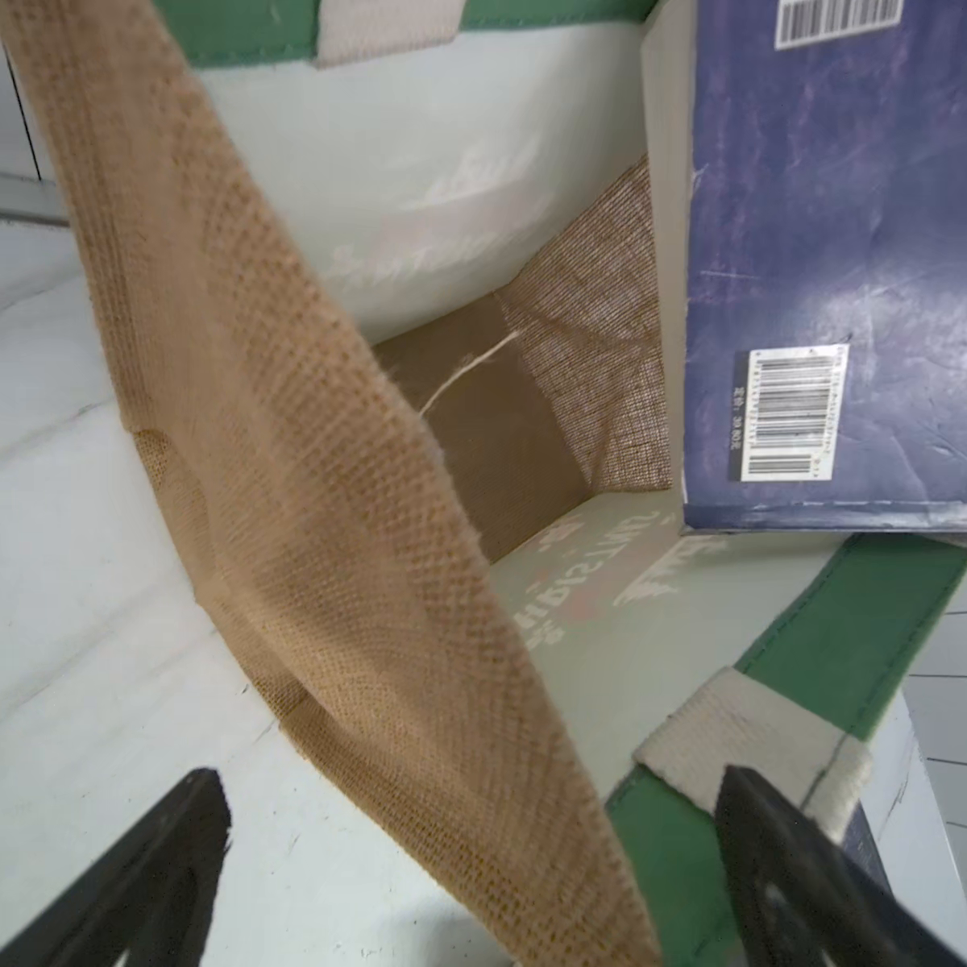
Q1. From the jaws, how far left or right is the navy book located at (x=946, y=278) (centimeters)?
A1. Should be 11.4 cm to the right.

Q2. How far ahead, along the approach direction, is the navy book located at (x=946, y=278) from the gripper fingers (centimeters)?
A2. 7.2 cm from the fingertips.

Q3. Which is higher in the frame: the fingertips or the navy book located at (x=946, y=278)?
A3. In the frame, the navy book located at (x=946, y=278) appears higher than the fingertips.

